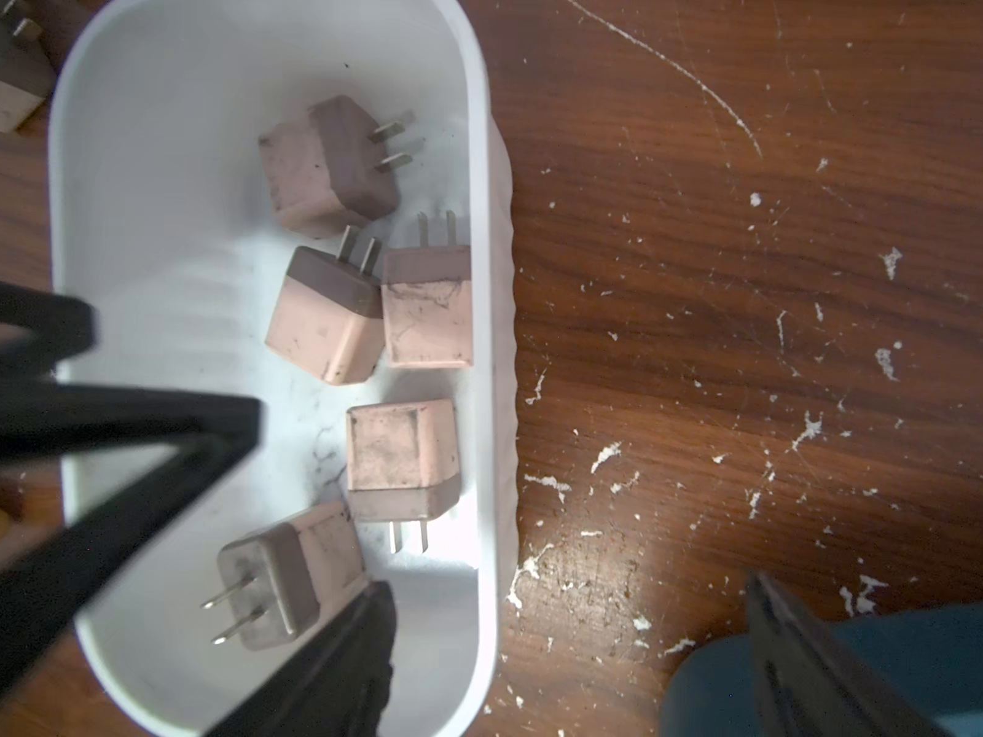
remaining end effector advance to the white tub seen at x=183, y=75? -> 13.2cm.
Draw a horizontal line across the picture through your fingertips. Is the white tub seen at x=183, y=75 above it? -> Yes.
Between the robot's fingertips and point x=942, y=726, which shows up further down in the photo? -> Point x=942, y=726.
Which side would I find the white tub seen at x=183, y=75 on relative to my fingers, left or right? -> Left.
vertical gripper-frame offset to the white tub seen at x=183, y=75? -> 11.3cm up.
